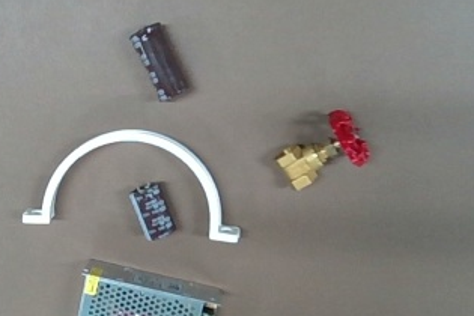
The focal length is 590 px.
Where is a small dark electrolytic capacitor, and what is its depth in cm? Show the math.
Position in the image: (151, 42)
Edges: (144, 27), (176, 95)
Size in pixels = √((176 − 144)² + (95 − 27)²) = 75 px
True size ≈ 6.2 cm
Depth = focal length × true size ÷ size in pixels = 590 × 6.2 ÷ 75 = 48.8 cm
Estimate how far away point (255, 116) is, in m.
0.521
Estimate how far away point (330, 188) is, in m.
0.534
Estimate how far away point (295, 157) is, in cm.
50.7
